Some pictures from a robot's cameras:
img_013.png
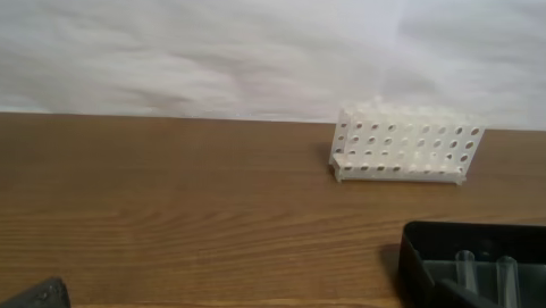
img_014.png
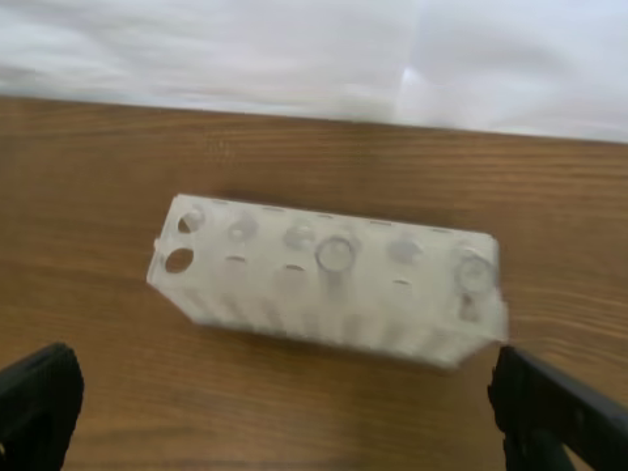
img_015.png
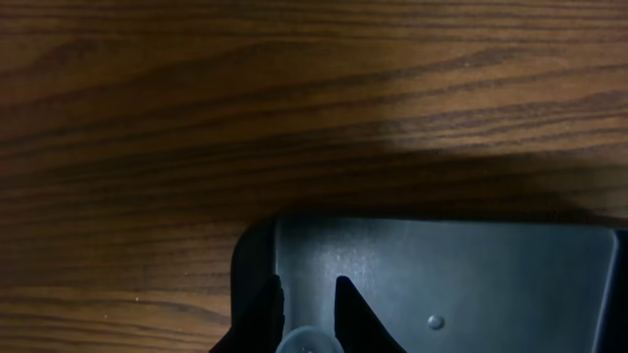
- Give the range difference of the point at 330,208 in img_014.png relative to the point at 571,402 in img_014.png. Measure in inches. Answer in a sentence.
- The front-to-back separation from the point at 571,402 in img_014.png back to the point at 330,208 in img_014.png is 10.3 in.
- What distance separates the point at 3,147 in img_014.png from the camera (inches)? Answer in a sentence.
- The camera depth at the point at 3,147 in img_014.png is 15.0 in.
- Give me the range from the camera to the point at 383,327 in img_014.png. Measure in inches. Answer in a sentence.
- The photo places the point at 383,327 in img_014.png at a depth of 9.4 in.
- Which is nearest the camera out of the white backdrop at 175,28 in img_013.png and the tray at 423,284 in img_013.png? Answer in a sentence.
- Between the tray at 423,284 in img_013.png and the white backdrop at 175,28 in img_013.png, the nearer to the camera turns out to be the tray.
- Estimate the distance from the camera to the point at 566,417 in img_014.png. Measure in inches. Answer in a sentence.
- From where the picture was taken, the point at 566,417 in img_014.png is about 3.0 in away.
